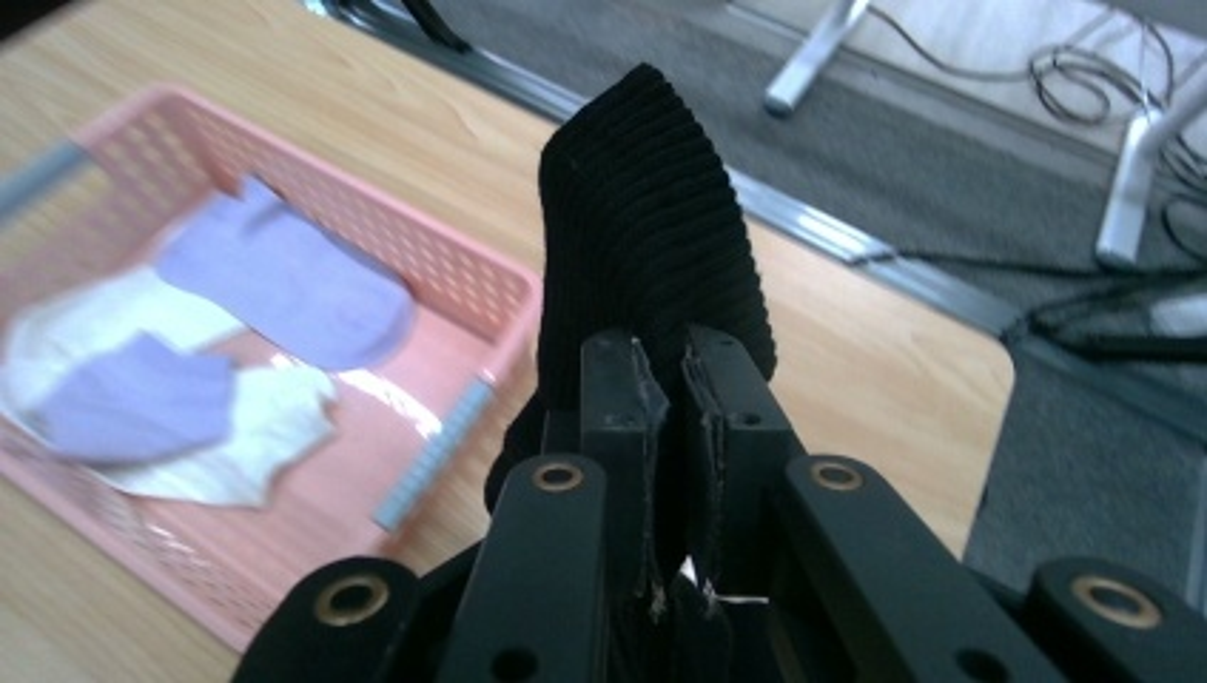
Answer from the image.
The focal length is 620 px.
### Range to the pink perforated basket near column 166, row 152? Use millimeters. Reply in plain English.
Seen from the camera, the pink perforated basket near column 166, row 152 lies at a depth of 400 mm.

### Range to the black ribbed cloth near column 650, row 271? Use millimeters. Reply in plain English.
Seen from the camera, the black ribbed cloth near column 650, row 271 lies at a depth of 97 mm.

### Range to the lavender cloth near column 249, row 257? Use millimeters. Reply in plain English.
Seen from the camera, the lavender cloth near column 249, row 257 lies at a depth of 409 mm.

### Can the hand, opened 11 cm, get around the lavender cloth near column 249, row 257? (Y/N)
Y

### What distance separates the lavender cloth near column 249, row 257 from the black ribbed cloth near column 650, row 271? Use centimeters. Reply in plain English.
As the crow flies, the lavender cloth near column 249, row 257 to the black ribbed cloth near column 650, row 271 is 39.7 cm.

